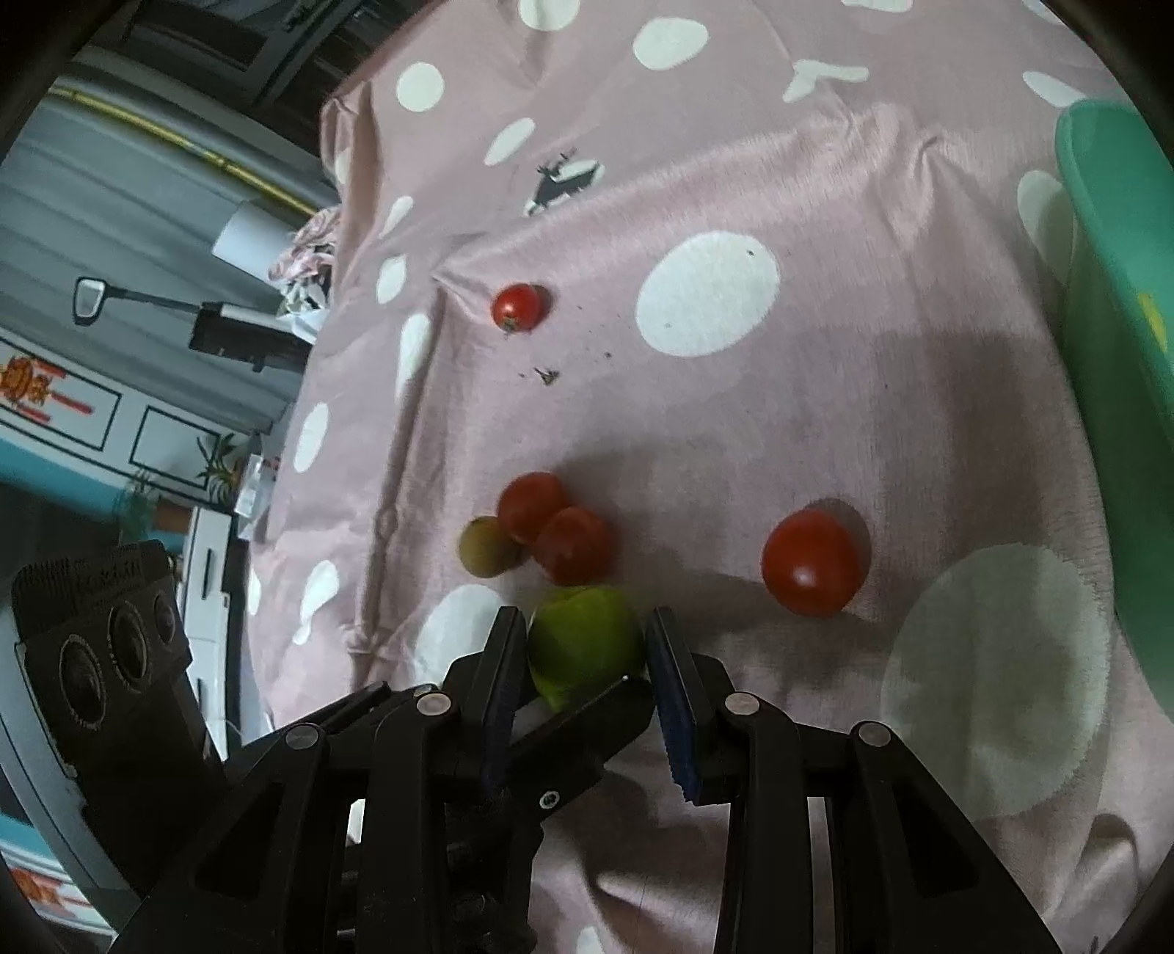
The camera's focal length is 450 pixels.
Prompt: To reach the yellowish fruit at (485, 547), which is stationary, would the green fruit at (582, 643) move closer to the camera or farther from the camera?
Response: farther

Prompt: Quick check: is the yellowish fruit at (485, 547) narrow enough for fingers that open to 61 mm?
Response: Yes

